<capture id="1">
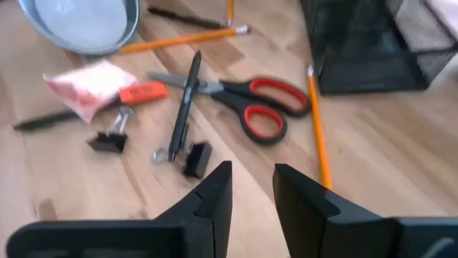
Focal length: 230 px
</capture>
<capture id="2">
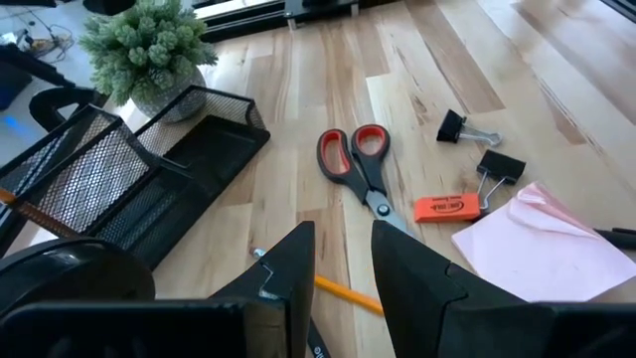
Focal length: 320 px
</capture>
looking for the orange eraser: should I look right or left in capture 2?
right
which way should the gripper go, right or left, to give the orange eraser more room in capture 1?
right
